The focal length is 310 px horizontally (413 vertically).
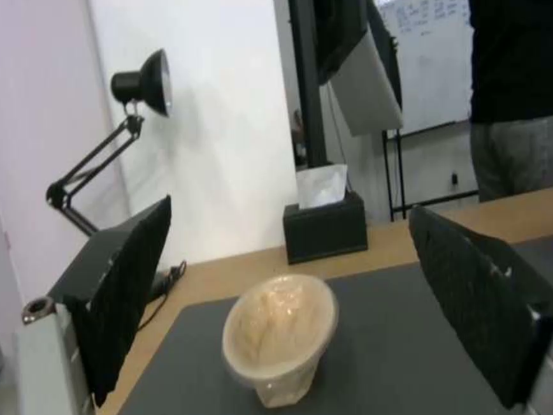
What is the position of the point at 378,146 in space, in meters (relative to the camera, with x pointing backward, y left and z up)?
(-2.921, -0.948, 0.425)

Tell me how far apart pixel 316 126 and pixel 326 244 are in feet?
1.224

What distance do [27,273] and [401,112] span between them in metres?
1.897

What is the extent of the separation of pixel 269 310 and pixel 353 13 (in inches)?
27.03

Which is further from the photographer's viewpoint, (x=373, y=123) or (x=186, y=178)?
(x=373, y=123)

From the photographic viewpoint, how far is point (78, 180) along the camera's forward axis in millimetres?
764

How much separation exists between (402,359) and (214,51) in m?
0.751

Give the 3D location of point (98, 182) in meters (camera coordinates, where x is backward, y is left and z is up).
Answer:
(-0.914, 0.538, 0.057)

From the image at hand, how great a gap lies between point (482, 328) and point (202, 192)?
88.8 cm

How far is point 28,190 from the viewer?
942 millimetres

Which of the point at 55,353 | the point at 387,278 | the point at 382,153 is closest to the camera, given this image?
the point at 55,353

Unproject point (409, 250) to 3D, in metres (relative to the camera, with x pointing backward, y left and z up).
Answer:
(-0.695, -0.296, -0.072)

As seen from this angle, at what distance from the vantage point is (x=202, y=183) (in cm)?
92.5

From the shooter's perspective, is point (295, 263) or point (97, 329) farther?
point (295, 263)

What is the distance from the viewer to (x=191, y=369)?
0.481 metres

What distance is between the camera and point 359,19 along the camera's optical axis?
85.9 centimetres

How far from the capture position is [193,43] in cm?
87.5

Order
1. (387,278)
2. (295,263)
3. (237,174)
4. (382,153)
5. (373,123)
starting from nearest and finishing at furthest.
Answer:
(387,278), (295,263), (237,174), (373,123), (382,153)

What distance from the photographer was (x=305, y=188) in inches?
31.30

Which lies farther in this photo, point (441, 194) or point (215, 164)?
point (441, 194)

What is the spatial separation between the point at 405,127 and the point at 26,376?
307.7 centimetres

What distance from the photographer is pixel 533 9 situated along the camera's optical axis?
999 mm

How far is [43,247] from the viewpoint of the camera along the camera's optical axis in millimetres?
964
